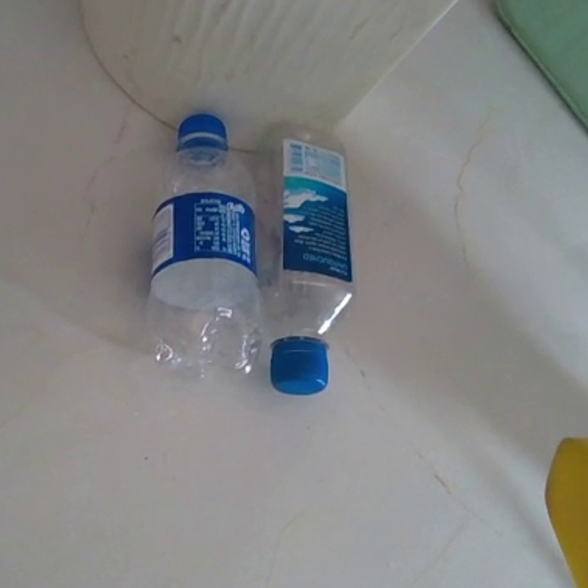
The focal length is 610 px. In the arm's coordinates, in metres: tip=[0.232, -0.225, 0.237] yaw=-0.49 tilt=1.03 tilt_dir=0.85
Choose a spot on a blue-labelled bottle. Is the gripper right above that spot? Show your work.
Blue-labelled bottle: pixel (203, 315)
Going straight down, the gripper lands at: (63, 558)
Gap right in the picture ~ 0.049 m
Gap up in the picture ~ 0.109 m
Picture right, in the arm's axes = (cos(yaw), sin(yaw)) = (cos(-0.49), sin(-0.49)) = (0.882, -0.471)
Picture up, in the arm's axes = (-sin(yaw), cos(yaw)) = (0.471, 0.882)
Move = gap right * picture right + gap up * picture up = 0.049 * (0.882, -0.471) + 0.109 * (0.471, 0.882) = (0.095, 0.073) m
New position = tip + move = (0.232, -0.225) + (0.095, 0.073) = (0.327, -0.152) m
Distance to move = sqrt(0.095**2 + 0.073**2) = 0.120 m
Lined up (within 0.02 m)? 0.120 >= 0.02, so no
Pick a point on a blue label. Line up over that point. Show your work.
Blue label: pixel (195, 226)
Going straight down, the gripper lands at: (63, 558)
Gap right in the picture ~ 0.039 m
Gap up in the picture ~ 0.149 m
Picture right, in the arm's axes = (cos(yaw), sin(yaw)) = (cos(-0.49), sin(-0.49)) = (0.882, -0.471)
Picture up, in the arm's axes = (-sin(yaw), cos(yaw)) = (0.471, 0.882)
Move = gap right * picture right + gap up * picture up = 0.039 * (0.882, -0.471) + 0.149 * (0.471, 0.882) = (0.105, 0.113) m
New position = tip + move = (0.232, -0.225) + (0.105, 0.113) = (0.337, -0.112) m
Distance to move = sqrt(0.105**2 + 0.113**2) = 0.154 m
Lined up to begin with (within 0.02 m)? 0.154 >= 0.02, so no
